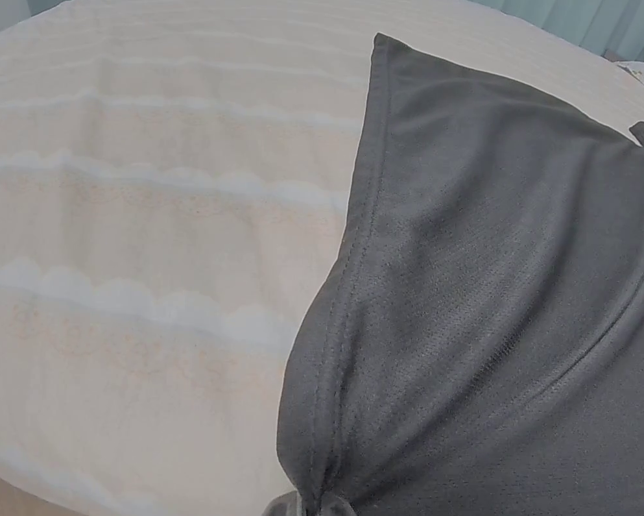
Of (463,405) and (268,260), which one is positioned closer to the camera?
(463,405)

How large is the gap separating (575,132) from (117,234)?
38.3cm

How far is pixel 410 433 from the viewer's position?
100mm

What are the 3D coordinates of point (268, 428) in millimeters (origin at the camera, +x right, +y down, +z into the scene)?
(-17, 55, 99)

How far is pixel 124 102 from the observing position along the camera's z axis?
21.6cm

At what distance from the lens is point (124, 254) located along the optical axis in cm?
13.2

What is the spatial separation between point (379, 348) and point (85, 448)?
0.111 m

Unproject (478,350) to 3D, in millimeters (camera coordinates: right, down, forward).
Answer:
(61, 34, 121)

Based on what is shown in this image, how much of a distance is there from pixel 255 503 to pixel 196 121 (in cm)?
21.2

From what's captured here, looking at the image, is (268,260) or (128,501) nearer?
(128,501)

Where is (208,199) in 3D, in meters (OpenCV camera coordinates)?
(-0.055, -0.030, 0.161)

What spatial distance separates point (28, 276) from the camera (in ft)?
0.388

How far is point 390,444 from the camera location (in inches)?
3.81

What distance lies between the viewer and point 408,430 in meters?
0.100

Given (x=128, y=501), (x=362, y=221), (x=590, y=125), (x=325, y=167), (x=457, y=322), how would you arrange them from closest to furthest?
(x=128, y=501), (x=457, y=322), (x=362, y=221), (x=325, y=167), (x=590, y=125)

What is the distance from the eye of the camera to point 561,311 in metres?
0.140

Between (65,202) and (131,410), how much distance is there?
11.7 cm

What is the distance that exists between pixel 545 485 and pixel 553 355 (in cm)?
5.5

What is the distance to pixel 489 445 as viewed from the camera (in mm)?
103

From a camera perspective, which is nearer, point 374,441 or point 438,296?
point 374,441

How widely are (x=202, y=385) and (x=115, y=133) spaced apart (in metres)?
0.175

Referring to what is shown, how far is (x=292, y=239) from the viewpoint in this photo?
15.1cm

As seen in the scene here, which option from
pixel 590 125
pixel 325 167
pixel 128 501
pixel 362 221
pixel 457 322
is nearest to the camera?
pixel 128 501
